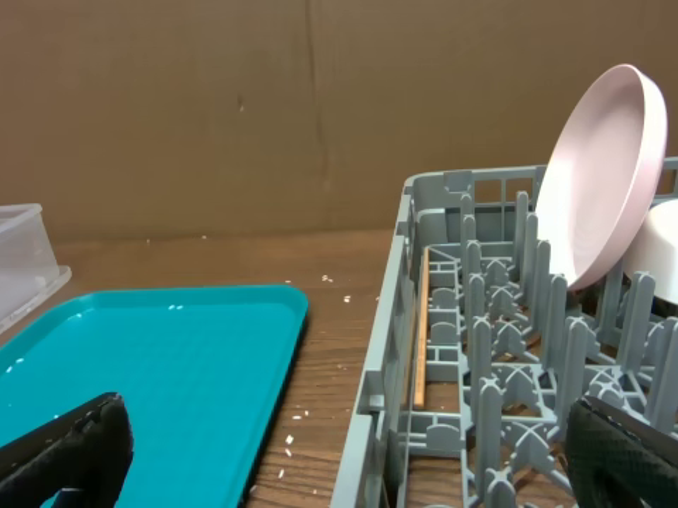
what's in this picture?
A grey dish rack holding a pale pink dish and a white one sits next to a turquoise tray on a wood-look surface, with dark gripper fingers at the bottom edges.
Of the two, the spot at pixel (x=358, y=179) and the thin wooden stick seen at (x=421, y=339), which one is farther back?
The spot at pixel (x=358, y=179) lies farther out.
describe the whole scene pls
A turquoise tray lies on a brown wood-grain surface to the left, with part of a translucent container beyond it. On the right is a grey rack with upright prongs, holding a pale pink dish and a white piece of dishware, plus a thin wooden stick near its left side. Small white bits are scattered on the surface, and a plain brown backdrop stands behind everything.
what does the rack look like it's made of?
It looks like molded plastic.
Tell me how far into the scene the spot at pixel (x=473, y=450) sits, measured from the camera.
Somewhere near 11.0 inches.
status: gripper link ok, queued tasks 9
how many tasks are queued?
9 tasks
